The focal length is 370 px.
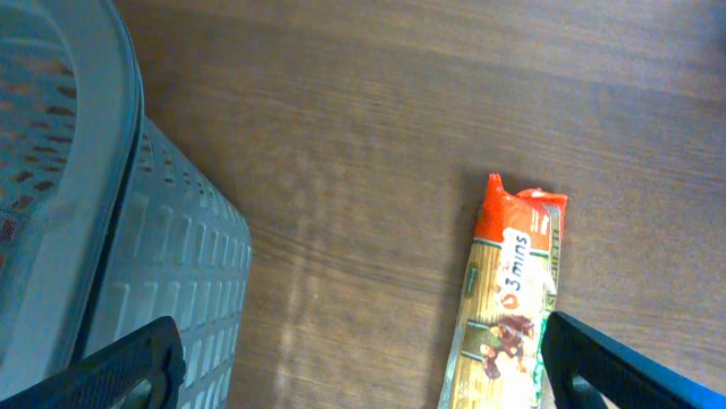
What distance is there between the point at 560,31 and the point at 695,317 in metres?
0.335

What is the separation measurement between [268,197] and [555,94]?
339 millimetres

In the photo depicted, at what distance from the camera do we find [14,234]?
36.8 cm

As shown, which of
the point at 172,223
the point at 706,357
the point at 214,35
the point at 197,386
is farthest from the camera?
the point at 214,35

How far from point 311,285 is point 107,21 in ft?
0.948

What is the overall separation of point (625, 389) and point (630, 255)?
0.374 m

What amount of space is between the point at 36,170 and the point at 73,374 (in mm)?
409

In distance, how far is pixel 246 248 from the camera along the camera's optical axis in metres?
0.365

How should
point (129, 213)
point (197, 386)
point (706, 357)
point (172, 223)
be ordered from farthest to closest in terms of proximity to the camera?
point (706, 357) > point (197, 386) > point (172, 223) > point (129, 213)

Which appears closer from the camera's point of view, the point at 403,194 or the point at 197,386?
the point at 197,386

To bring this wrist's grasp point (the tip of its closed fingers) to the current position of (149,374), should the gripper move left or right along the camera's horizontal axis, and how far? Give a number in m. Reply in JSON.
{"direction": "left", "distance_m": 0.047}

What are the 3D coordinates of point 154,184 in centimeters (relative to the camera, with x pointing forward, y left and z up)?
(16.6, 9.5, 0.9)

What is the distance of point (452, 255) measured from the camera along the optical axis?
377mm

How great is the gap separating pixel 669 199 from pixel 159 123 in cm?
56.5

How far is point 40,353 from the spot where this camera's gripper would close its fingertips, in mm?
95

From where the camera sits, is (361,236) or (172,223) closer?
(172,223)

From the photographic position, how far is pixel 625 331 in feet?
1.158

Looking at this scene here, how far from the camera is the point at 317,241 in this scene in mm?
385

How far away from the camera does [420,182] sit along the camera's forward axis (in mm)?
395

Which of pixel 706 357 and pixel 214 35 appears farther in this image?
pixel 214 35

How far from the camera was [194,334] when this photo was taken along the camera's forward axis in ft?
0.785

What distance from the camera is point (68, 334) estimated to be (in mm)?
110

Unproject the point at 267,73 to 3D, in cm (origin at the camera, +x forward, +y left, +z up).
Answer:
(43.3, 11.5, 15.6)

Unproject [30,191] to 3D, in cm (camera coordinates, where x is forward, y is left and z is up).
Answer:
(37.2, 34.1, 1.4)

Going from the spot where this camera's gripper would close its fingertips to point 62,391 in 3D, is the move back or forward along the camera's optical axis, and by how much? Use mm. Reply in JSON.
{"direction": "back", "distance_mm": 35}

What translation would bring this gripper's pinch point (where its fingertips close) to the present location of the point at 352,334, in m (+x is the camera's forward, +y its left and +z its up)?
(0.268, 0.011, -0.093)

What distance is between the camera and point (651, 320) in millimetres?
354
